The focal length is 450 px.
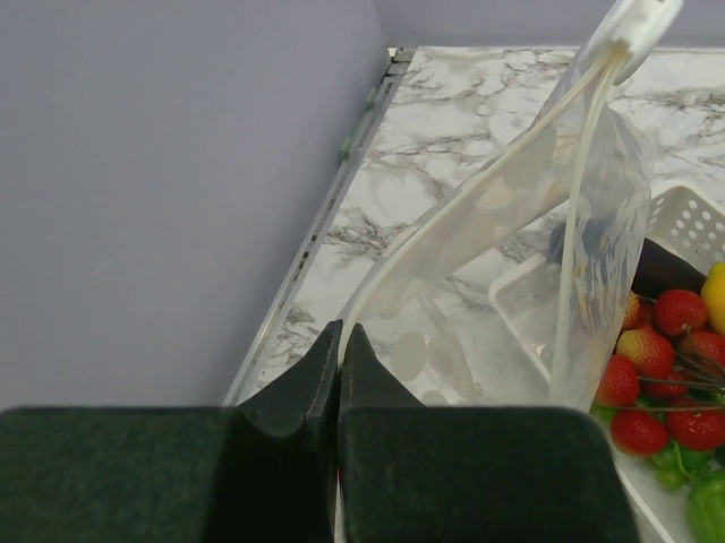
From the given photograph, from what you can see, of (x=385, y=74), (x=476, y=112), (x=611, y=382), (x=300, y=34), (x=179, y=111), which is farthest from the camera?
(x=385, y=74)

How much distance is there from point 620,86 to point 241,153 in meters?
0.48

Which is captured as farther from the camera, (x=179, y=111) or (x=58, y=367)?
(x=179, y=111)

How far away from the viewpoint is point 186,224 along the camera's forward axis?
1.509ft

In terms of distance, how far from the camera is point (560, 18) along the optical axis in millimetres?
596

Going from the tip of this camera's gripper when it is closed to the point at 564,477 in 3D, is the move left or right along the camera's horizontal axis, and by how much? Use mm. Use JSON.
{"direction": "right", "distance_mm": 20}

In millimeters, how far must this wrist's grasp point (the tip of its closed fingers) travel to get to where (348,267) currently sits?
413

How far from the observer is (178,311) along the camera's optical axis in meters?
0.48

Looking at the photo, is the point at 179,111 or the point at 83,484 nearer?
the point at 83,484

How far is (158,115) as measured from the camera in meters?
0.40

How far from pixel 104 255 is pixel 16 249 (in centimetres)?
6.8

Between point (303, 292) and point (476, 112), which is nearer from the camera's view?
point (303, 292)

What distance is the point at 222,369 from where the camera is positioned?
0.56 m

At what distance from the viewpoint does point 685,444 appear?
0.33 metres

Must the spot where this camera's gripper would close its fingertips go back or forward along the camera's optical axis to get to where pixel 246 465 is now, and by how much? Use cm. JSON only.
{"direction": "back", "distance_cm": 11.0}

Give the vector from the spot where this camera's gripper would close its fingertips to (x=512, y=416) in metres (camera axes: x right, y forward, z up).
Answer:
(0.018, -0.116, 0.008)

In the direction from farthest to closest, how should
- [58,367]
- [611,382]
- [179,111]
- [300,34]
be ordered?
[300,34] > [179,111] > [58,367] > [611,382]

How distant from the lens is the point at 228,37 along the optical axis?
1.484 feet

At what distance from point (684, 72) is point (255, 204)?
55.3 centimetres

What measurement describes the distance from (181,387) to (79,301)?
0.17m

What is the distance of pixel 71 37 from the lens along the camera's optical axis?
328mm

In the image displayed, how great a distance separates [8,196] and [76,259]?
0.228 feet

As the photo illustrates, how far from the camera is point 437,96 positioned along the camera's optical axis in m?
0.64

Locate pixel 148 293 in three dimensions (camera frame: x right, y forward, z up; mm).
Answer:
(-215, 438, -16)

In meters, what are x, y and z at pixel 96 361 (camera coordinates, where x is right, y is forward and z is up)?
(-0.248, 0.405, -0.078)

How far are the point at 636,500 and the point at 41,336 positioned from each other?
0.47 m

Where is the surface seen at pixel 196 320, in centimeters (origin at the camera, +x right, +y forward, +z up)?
(-19.3, 50.3, -5.0)
